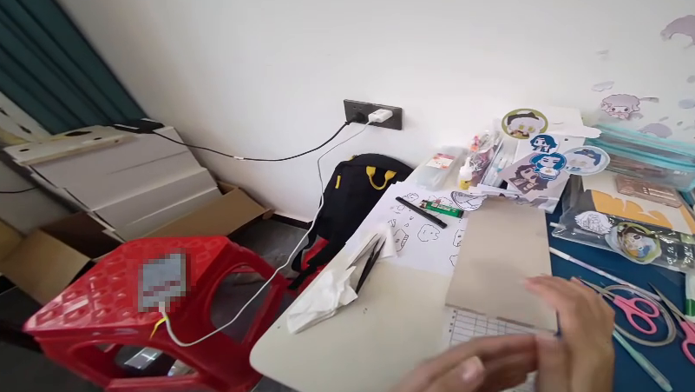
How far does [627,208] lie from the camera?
353 millimetres

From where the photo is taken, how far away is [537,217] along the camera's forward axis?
0.446m

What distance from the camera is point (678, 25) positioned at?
238 millimetres

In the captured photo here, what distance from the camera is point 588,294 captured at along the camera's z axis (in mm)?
213

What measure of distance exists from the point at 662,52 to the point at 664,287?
1.680ft

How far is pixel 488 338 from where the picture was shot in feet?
0.676

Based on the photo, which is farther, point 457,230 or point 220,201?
point 220,201

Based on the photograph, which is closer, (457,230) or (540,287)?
(540,287)

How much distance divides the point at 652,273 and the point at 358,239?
0.455 metres

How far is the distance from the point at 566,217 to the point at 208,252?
3.093 feet

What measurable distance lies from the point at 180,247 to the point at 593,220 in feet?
3.458

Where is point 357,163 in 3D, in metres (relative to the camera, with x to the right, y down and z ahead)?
(0.028, -0.124, 0.829)

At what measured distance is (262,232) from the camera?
6.117ft

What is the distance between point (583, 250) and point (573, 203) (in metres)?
0.100

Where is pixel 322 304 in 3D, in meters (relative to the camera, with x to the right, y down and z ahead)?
(-0.021, 0.173, 0.414)

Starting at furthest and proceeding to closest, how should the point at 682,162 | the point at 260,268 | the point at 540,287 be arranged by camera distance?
the point at 260,268 → the point at 682,162 → the point at 540,287

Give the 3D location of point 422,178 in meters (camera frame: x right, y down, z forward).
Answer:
(0.159, -0.046, 0.587)

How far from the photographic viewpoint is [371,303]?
41.2 cm

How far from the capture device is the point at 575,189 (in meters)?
0.426

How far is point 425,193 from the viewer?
56.2 cm

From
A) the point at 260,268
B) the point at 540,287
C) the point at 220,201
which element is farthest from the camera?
the point at 220,201

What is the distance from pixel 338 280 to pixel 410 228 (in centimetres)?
15.1
